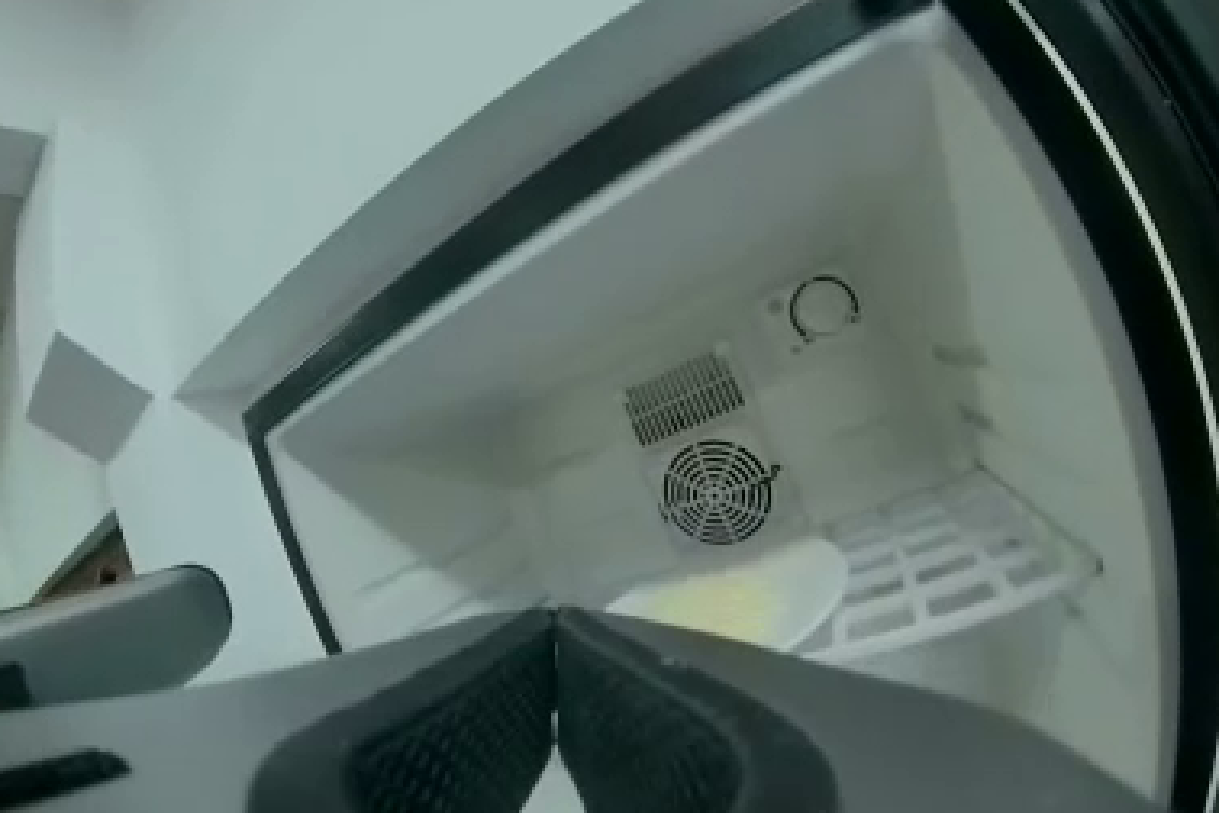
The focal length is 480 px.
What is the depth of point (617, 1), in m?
0.374
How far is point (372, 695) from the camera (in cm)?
6.3
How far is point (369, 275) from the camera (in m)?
0.657
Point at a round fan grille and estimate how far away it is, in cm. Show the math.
Position in the image: (720, 488)
Opposite edges: (670, 468), (765, 515)
Size in pixels = sqrt((765 - 670)**2 + (515 - 468)**2) = 106 px
Actual size ~ 7.8 cm
Depth = focal length * actual size / size in pixels = 480 * 7.8 / 106 = 35.3 cm
